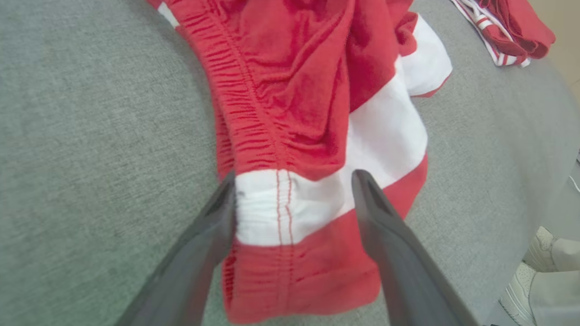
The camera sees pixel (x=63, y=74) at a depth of 0.116 m.
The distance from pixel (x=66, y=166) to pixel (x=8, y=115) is 0.031 m.
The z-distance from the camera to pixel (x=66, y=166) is 0.103 m.
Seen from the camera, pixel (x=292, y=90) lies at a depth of 0.117 m.
